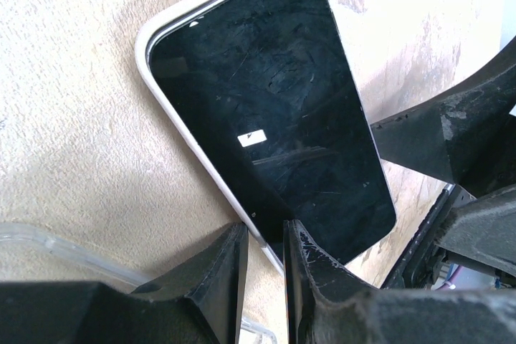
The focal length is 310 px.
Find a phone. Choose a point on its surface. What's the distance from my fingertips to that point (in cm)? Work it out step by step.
Where the fingertips would meet: at (266, 227), depth ≈ 14.8 cm
Phone: at (243, 62), depth ≈ 10.9 cm
Ahead = object depth - fingertip depth = 10.9 - 14.8 = -3.9 cm
Right of the fingertips ≈ -0.6 cm
Down from the fingertips ≈ -6.5 cm
Total distance = √(ahead² + right² + down²) = √((-3.9)² + (-0.6)² + (-6.5)²) = 7.6 cm
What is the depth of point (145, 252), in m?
0.120
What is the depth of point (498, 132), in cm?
17.7
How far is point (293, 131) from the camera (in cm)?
12.8
